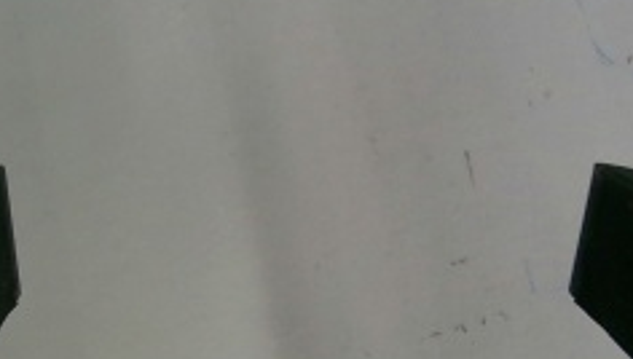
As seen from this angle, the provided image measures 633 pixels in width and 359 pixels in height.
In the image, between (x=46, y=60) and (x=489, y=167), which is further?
(x=489, y=167)

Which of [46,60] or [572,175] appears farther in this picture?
[572,175]

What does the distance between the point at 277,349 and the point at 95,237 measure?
90 mm

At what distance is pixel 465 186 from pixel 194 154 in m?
0.114

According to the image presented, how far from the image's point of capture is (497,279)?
0.258 metres

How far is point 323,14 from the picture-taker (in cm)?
24.5

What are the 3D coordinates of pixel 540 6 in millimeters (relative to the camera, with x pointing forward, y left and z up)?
(256, -93, 73)

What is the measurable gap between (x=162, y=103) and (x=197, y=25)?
36mm

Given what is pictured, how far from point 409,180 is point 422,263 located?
35 millimetres

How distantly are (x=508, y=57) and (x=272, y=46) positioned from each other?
0.099m

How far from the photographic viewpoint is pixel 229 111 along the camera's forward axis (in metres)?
0.242

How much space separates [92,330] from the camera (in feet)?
0.780

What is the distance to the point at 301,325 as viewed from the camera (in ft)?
0.815

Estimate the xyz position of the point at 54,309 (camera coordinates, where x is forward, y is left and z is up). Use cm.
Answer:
(23.6, 11.0, -5.5)

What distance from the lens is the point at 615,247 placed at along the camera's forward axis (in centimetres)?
9.5

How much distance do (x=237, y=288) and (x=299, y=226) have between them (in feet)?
0.120

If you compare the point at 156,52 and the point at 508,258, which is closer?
the point at 156,52

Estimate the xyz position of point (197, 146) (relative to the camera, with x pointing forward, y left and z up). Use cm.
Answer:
(24.1, 5.0, 1.4)

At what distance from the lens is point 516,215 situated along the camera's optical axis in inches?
10.16

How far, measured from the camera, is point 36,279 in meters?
0.234

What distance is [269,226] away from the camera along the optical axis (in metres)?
0.246
